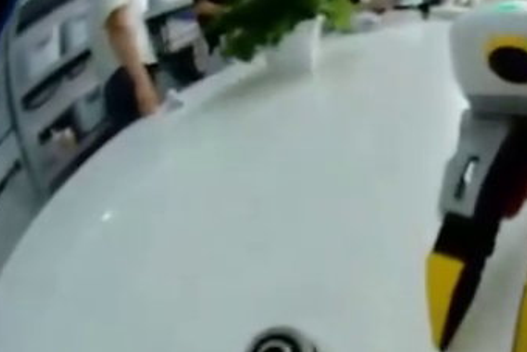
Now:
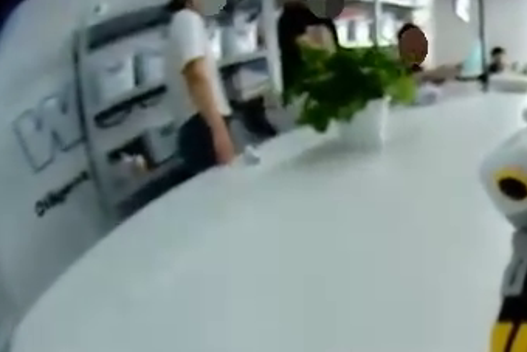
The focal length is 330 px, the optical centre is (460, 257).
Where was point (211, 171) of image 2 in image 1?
[135, 124]
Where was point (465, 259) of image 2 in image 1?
[412, 176]
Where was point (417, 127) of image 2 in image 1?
[353, 51]
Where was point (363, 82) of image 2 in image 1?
[292, 2]
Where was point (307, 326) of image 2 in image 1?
[217, 280]
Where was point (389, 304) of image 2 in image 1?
[317, 239]
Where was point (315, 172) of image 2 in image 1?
[238, 105]
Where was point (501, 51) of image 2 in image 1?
out of view
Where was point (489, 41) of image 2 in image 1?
out of view
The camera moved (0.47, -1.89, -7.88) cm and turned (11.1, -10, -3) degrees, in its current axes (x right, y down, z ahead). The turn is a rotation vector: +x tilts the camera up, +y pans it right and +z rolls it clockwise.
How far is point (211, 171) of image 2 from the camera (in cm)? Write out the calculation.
In image 1: (135, 124)
Lens distortion: too large to triangulate
Depth by eye ~ 84.7 cm
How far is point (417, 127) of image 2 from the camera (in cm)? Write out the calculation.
In image 1: (353, 51)
Lens distortion: too large to triangulate
Depth by eye ~ 97.1 cm
